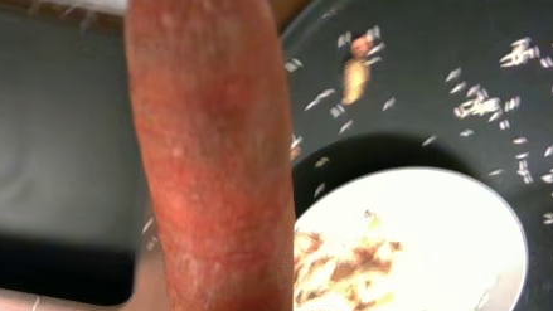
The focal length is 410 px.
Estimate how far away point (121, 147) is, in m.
0.283
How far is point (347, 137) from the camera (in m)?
0.275
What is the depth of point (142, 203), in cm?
29.9
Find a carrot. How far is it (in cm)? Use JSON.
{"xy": [209, 97], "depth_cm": 6.4}
